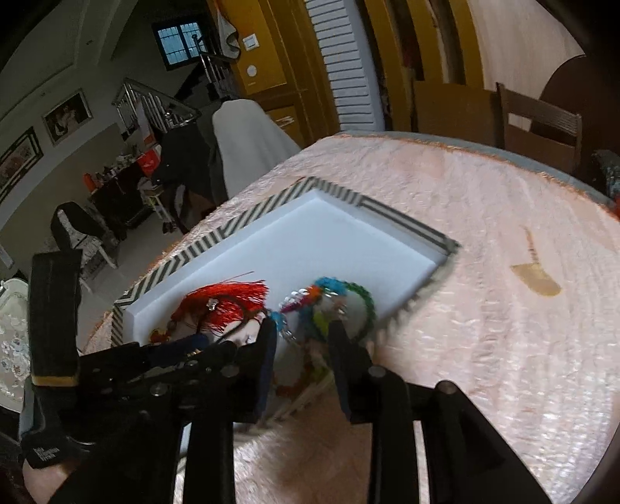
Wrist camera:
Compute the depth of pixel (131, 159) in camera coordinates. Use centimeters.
254.6 cm
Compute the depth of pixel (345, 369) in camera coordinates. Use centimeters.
8.2 cm
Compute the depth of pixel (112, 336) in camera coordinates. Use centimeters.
20.2 cm
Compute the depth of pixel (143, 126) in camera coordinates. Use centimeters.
212.1 cm
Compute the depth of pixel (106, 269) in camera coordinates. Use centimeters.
222.2 cm
